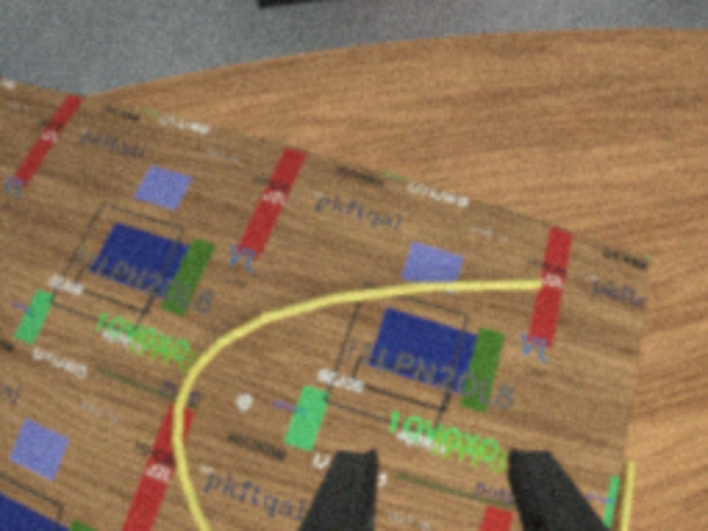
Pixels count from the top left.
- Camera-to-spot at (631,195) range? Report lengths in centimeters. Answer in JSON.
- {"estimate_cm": 38.2}
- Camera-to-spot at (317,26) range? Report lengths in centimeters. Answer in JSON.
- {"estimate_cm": 167.7}
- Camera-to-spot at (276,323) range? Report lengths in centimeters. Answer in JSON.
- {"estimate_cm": 33.4}
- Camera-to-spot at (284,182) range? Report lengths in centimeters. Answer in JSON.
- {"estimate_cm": 37.6}
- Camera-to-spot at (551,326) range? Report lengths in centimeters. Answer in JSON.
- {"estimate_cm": 33.7}
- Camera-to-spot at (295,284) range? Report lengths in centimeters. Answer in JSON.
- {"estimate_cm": 34.5}
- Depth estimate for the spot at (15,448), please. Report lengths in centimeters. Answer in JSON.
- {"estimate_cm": 29.7}
